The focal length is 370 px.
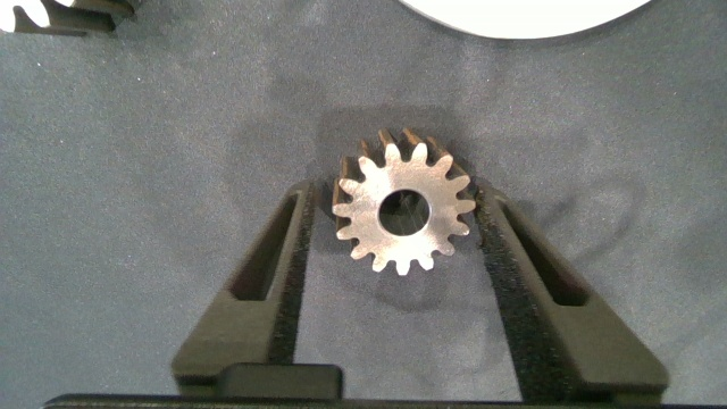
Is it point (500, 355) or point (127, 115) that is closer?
point (127, 115)

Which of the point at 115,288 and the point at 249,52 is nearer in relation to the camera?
the point at 249,52

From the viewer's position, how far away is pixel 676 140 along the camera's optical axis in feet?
0.42

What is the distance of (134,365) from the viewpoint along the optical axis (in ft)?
0.51

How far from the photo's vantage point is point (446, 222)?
0.11 m

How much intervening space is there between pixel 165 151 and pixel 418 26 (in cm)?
9.1

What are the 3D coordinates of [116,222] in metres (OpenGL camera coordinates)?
(-0.088, -0.006, -0.130)

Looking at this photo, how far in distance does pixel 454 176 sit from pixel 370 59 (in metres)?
0.04

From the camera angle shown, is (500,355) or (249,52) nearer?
(249,52)

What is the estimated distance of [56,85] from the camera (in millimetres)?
112

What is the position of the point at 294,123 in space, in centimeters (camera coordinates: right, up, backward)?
(-2.2, 2.6, -12.0)

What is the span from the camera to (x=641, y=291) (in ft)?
0.51

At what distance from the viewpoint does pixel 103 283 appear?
5.50 inches

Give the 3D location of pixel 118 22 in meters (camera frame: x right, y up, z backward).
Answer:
(-0.072, 0.053, -0.107)

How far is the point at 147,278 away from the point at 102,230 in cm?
2.4

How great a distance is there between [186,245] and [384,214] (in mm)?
75

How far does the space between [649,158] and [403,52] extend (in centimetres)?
9.7

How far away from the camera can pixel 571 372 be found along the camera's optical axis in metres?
0.07

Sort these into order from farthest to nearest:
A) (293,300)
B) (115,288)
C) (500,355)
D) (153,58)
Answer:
(500,355) → (115,288) → (153,58) → (293,300)

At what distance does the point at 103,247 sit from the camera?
0.440ft

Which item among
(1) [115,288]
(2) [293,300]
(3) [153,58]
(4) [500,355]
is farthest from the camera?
(4) [500,355]

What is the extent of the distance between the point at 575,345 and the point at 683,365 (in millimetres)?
161

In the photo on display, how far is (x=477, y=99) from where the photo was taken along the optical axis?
0.12 metres
